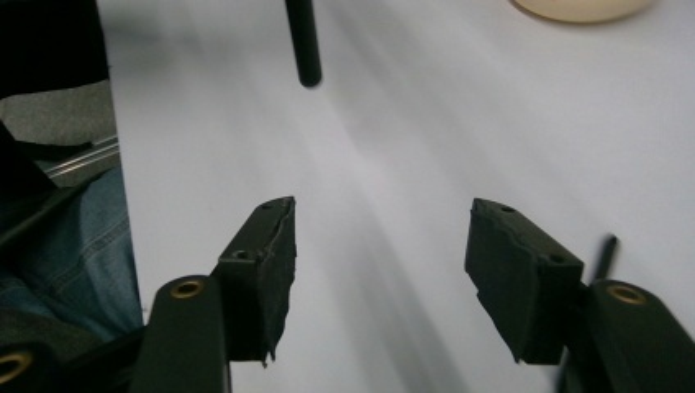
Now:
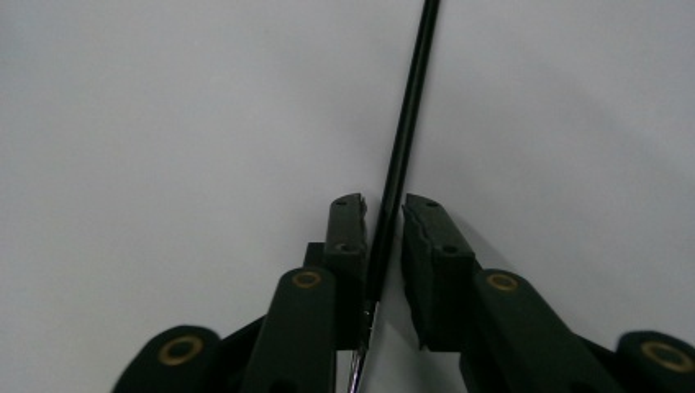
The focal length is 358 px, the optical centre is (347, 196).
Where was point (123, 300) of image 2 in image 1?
out of view
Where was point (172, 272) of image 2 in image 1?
out of view
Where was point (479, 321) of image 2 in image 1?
on the gripper
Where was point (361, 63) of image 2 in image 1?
hidden
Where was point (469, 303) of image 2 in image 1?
on the gripper
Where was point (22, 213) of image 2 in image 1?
hidden
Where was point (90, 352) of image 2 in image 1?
out of view
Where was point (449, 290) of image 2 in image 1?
on the gripper
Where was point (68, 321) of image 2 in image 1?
out of view
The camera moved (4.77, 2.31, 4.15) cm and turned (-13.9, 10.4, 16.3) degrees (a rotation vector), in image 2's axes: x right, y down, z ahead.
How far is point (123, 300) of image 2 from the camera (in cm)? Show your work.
In image 1: out of view, so can't triangulate
Depth ~ 11.4 cm
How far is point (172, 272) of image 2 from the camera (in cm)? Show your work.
In image 1: out of view, so can't triangulate
Depth ~ 11.4 cm
